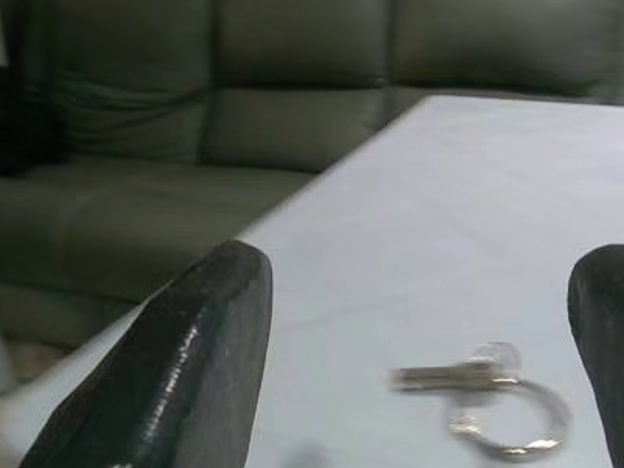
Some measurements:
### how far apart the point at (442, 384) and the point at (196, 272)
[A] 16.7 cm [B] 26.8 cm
A

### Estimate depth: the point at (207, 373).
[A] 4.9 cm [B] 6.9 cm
B

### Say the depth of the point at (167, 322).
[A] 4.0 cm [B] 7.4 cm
B

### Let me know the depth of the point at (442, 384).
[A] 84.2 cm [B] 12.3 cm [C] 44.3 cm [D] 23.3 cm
D

